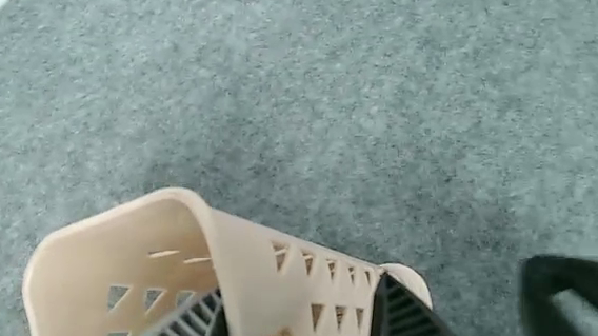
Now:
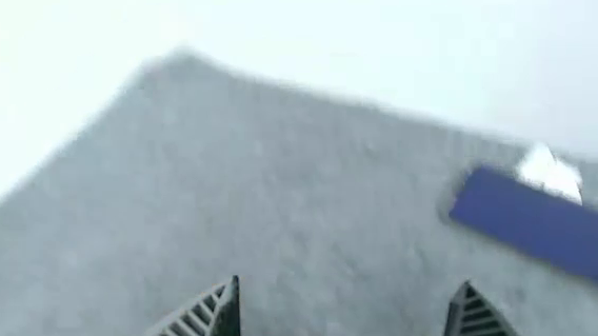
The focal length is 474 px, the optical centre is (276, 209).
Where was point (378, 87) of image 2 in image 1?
out of view
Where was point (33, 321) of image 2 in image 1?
[77, 109]
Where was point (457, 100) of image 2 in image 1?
out of view
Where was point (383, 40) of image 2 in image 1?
out of view
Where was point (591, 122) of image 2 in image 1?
out of view
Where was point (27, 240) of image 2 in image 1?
[61, 5]
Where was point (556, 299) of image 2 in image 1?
out of view
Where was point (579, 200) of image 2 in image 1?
out of view
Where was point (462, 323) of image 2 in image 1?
on the gripper
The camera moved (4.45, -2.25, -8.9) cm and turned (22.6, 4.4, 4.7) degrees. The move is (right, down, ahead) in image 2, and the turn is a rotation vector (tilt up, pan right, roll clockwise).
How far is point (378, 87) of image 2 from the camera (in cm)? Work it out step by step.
Match in image 1: out of view, so can't triangulate
Depth by eye ≈ 55.1 cm
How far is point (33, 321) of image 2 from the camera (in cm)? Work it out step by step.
Match in image 1: (77, 109)
Lens distortion: small
Corrected for the turn = (77, 109) rotated by (-22.6, -4.4, -4.7) degrees = (32, 317)
Parallax in y = 317 - 321 = -4 px, too small to triangulate
Depth by eye ≈ 41.0 cm
